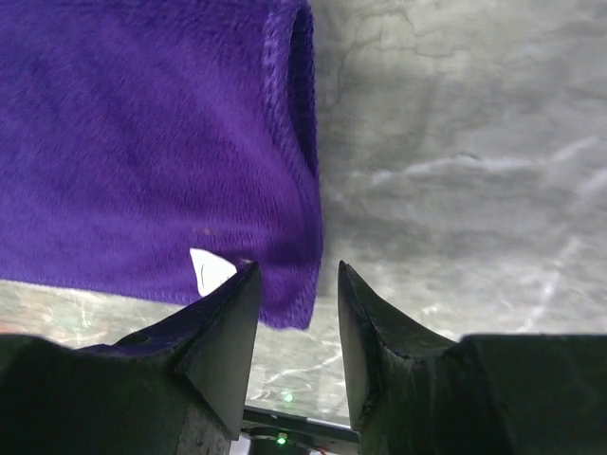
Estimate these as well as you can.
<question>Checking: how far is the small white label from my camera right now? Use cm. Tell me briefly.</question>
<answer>Depth: 16.5 centimeters.</answer>
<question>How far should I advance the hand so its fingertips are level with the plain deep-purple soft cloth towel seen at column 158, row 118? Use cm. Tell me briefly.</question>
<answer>1.4 centimeters from the fingertips.</answer>
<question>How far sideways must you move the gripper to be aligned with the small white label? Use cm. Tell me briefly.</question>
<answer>Approximately 3.8 centimeters to the left.</answer>
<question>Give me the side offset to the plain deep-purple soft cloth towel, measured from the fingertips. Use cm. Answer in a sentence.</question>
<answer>That's 4.1 centimeters to the left.</answer>
